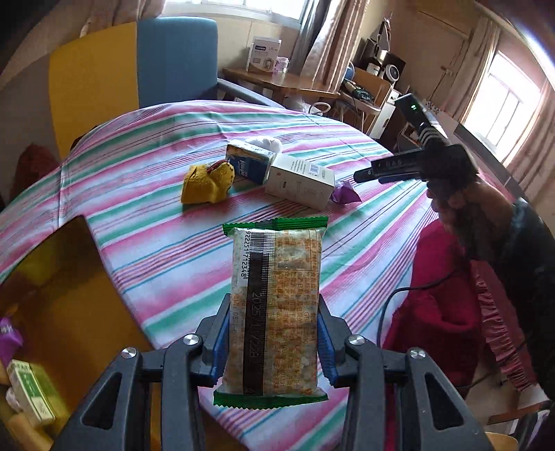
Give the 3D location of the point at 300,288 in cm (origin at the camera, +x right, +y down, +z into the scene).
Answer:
(1.3, 2.2, 10.1)

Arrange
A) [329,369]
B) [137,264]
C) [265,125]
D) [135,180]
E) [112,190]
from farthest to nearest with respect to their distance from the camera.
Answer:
[265,125], [135,180], [112,190], [137,264], [329,369]

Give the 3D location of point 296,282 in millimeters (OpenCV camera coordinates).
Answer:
(11, 20, 102)

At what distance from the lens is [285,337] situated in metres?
0.093

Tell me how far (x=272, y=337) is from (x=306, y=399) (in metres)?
0.037

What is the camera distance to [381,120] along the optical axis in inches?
70.63

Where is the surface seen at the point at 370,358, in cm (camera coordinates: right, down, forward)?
(3.5, 4.1, 6.2)

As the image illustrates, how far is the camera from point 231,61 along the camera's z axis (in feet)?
3.085

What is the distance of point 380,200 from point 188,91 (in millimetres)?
870

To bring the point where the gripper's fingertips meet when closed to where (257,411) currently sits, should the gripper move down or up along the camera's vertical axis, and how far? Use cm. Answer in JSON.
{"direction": "down", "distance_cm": 11.6}

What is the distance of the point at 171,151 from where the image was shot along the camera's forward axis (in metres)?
0.342

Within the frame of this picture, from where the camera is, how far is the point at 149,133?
0.327 metres

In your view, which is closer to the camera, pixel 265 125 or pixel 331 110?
pixel 265 125

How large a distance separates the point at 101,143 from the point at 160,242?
28.3cm

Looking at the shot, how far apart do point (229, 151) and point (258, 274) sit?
269 millimetres

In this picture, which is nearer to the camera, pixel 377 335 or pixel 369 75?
pixel 377 335

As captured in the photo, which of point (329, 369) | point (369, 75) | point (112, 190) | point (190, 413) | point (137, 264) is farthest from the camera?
point (369, 75)

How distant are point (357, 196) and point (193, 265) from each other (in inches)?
10.99

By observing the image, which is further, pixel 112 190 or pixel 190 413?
pixel 112 190

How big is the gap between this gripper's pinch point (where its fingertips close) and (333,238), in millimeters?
196

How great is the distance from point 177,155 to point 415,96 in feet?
1.277

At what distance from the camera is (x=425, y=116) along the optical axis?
0.545ft

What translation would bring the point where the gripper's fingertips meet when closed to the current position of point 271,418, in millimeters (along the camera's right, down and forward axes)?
(-1, 124, 13)

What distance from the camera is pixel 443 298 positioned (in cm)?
17.4

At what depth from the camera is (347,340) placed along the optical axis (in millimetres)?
74

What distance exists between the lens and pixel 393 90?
58.04 inches

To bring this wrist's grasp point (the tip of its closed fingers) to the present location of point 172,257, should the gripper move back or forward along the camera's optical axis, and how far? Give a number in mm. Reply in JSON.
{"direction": "forward", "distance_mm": 95}
